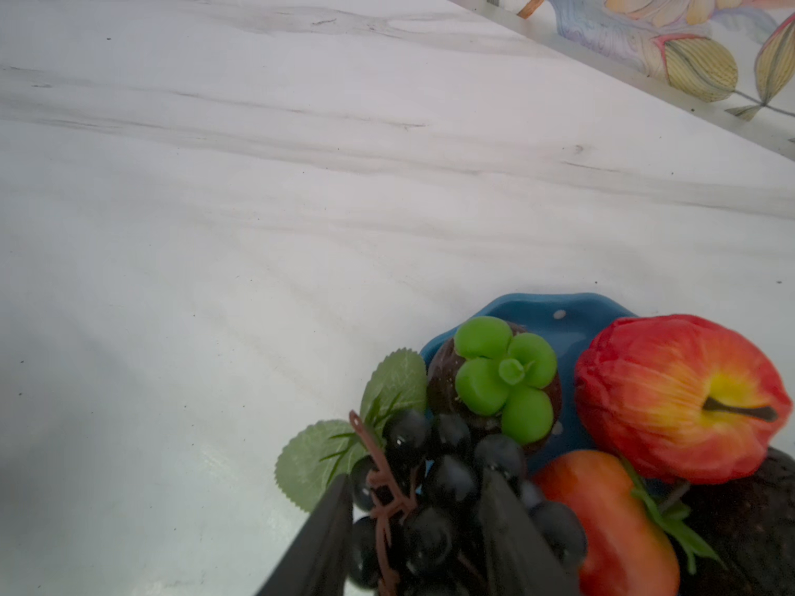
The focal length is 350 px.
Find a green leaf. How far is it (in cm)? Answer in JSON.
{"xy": [318, 455], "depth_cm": 12.0}
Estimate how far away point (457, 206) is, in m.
0.24
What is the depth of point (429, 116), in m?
0.27
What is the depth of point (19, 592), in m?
0.17
